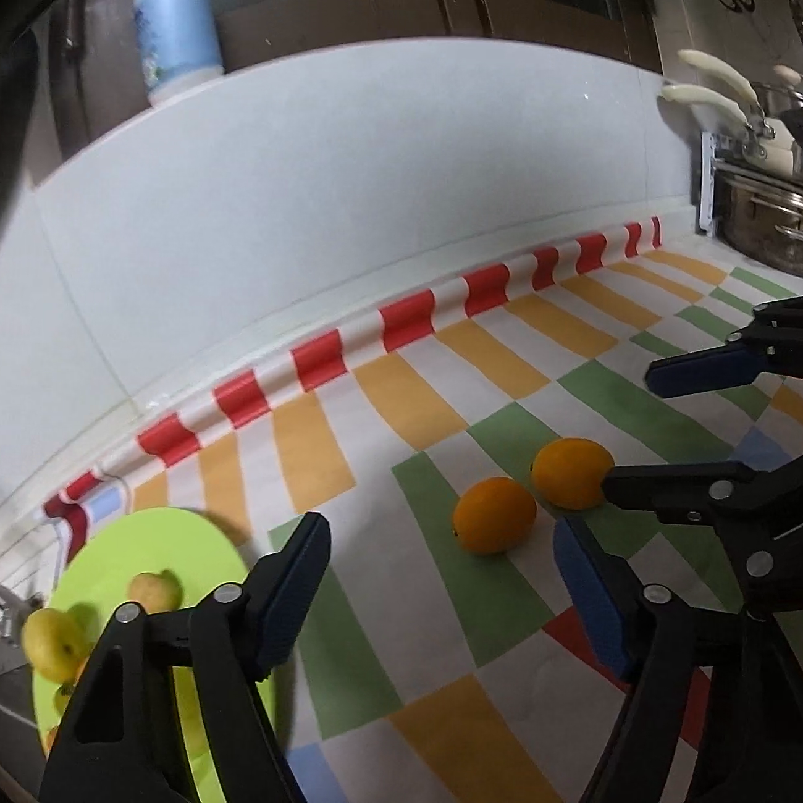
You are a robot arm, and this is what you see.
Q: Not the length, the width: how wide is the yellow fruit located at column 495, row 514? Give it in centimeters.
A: About 3.6 centimeters.
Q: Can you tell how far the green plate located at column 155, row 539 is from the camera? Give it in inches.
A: Around 6.8 inches.
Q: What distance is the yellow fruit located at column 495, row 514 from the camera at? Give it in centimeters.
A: It's roughly 14.8 centimeters from the lens.
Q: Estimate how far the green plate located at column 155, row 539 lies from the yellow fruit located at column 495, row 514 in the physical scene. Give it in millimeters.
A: Straight line: 199 millimeters.
